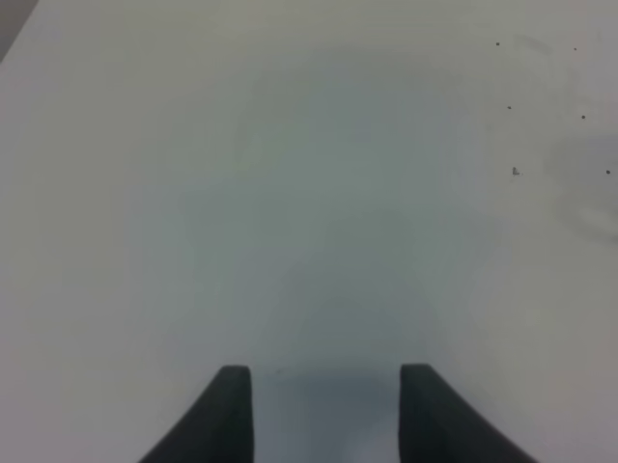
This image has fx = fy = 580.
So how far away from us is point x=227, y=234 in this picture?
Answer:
39.0 cm
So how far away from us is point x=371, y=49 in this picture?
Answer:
48.5 cm
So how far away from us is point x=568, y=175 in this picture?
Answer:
43.0 cm
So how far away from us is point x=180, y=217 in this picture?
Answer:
39.5 cm
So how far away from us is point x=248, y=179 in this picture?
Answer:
41.3 cm
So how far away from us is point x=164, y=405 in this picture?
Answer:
33.4 cm
